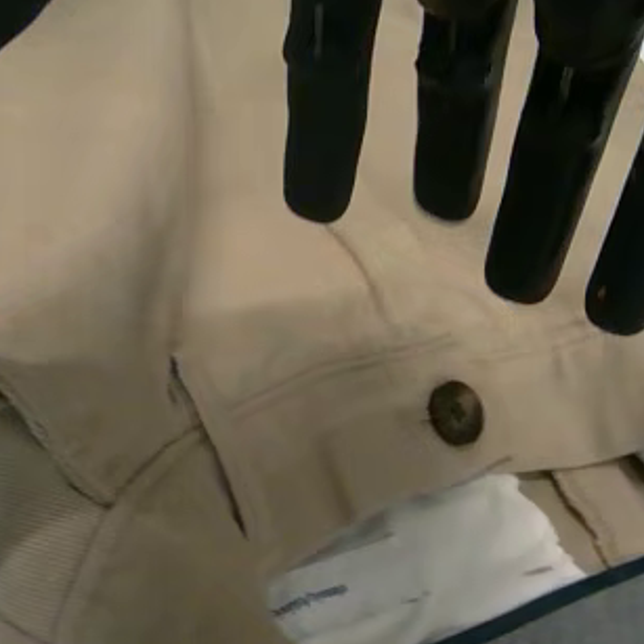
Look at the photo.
For my lab report, what is the width of the button at <458, 414>? (in centimetres) Reply in plain English.

Best guess: 1.7 centimetres.

